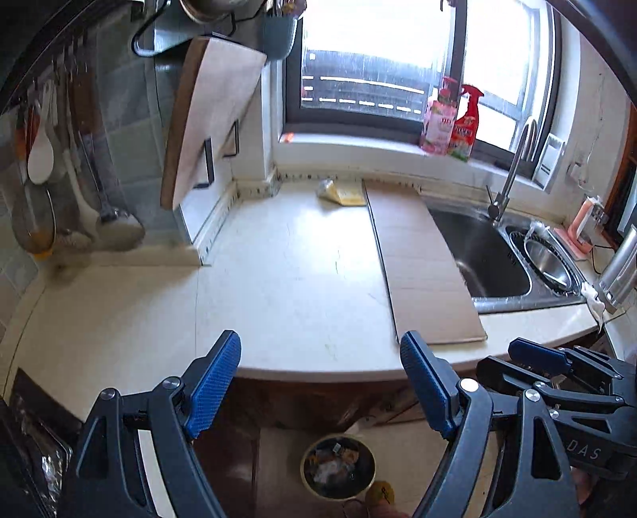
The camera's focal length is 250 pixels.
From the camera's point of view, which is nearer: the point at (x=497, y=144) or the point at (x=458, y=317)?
The point at (x=458, y=317)
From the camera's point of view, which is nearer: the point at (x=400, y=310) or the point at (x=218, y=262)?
The point at (x=400, y=310)
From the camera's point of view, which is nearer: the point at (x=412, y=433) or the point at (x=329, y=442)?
The point at (x=329, y=442)
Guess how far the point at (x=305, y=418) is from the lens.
~599 millimetres
